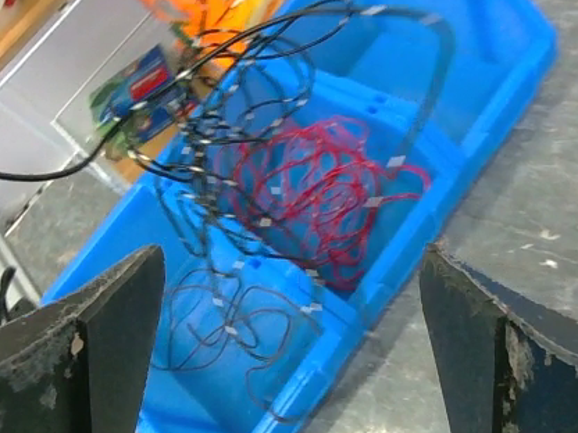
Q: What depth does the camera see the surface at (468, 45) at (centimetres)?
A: Approx. 52.4 cm
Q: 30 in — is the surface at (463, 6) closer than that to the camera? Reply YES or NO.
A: YES
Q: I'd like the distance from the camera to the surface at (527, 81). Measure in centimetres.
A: Approx. 45.3 cm
